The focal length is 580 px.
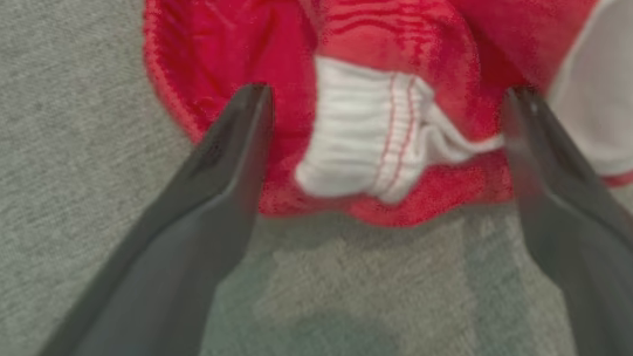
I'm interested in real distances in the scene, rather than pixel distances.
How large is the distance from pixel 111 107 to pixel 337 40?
0.070 metres

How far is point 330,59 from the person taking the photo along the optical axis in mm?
85

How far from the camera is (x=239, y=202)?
8.6cm

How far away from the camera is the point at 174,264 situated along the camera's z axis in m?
0.075

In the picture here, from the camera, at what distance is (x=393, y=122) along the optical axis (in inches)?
3.47

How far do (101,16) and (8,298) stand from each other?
0.065 meters

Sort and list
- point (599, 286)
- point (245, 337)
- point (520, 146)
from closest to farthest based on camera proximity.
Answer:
point (599, 286) → point (520, 146) → point (245, 337)

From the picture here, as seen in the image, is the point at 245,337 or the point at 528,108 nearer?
the point at 528,108

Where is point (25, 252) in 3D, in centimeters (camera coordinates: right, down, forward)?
(-5.9, 1.4, 12.6)

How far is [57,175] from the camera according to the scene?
0.130m

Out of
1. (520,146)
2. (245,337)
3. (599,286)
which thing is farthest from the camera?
(245,337)

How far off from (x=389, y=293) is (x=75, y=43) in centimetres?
9.2

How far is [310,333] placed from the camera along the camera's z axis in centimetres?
12.2

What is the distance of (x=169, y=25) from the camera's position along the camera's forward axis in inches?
4.75

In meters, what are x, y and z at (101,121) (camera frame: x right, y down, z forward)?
(-0.048, -0.013, 0.133)

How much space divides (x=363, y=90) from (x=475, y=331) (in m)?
0.062

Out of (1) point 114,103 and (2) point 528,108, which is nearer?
(2) point 528,108

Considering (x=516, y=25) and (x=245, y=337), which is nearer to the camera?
(x=516, y=25)

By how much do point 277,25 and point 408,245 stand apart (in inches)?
2.22

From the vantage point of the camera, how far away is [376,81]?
86 mm

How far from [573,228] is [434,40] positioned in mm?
34

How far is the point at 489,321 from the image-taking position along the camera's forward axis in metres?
0.121

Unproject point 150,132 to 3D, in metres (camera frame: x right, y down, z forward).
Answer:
(-0.036, -0.011, 0.131)
